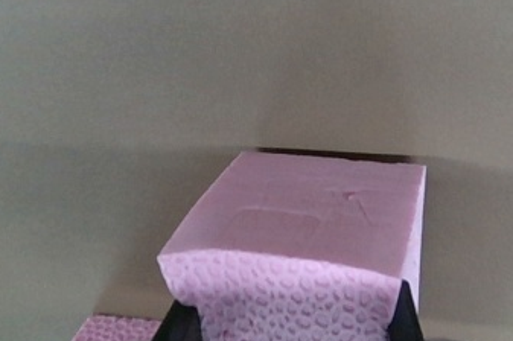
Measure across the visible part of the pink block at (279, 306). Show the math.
True size ≈ 5.0 cm
Edges: (180, 300), (391, 314)
Size in the image = √((391 - 180)² + (314 - 300)²) = 211 px
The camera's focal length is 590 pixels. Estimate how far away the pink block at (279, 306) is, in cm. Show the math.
Depth = focal length × true size / size in the image = 590 × 5.0 / 211 = 14.0 cm
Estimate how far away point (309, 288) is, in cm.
13.2
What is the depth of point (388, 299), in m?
0.129
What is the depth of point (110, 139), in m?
0.203
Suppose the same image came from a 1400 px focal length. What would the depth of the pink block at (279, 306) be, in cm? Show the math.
Depth = focal length × true size / size in the image = 1400 × 5.0 / 211 = 33.2 cm
